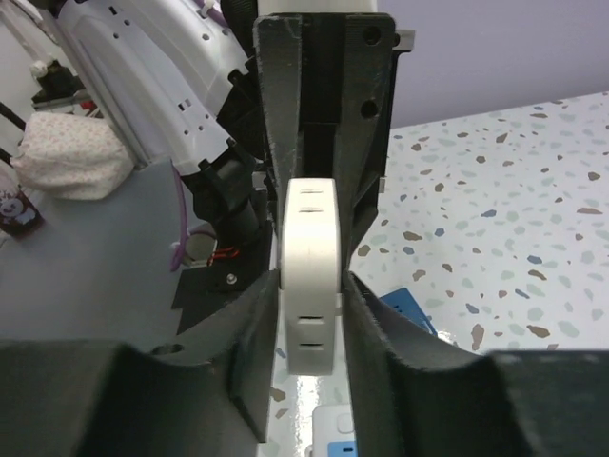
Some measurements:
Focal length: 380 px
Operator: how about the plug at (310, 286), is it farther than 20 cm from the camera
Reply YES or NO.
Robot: NO
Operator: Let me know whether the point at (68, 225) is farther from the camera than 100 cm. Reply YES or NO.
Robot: NO
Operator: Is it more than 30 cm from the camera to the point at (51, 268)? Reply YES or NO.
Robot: YES
